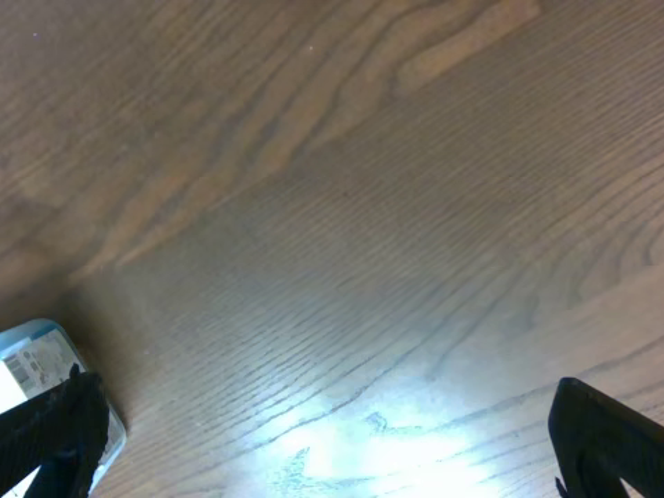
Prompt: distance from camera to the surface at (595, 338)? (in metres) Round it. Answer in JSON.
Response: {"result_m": 0.31}

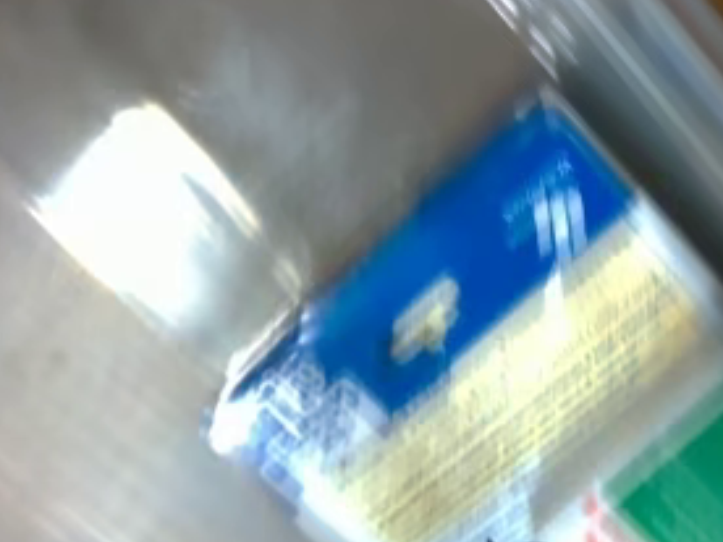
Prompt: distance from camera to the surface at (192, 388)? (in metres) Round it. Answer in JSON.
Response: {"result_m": 0.22}

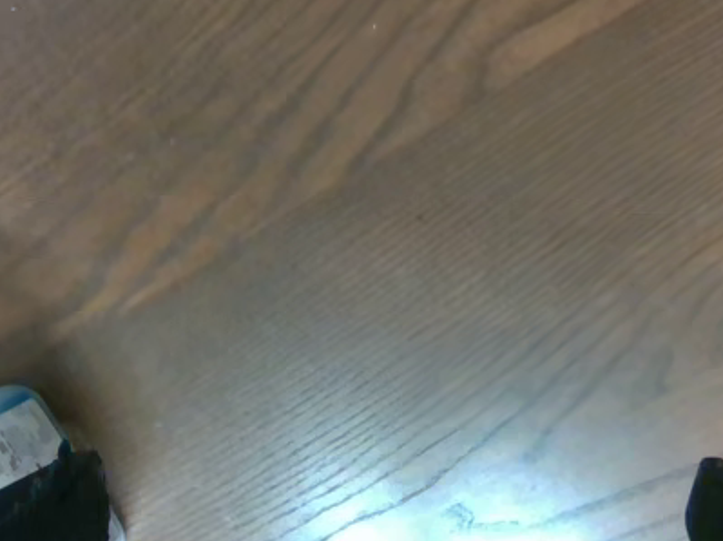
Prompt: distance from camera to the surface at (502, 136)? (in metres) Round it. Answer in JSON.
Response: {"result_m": 0.29}

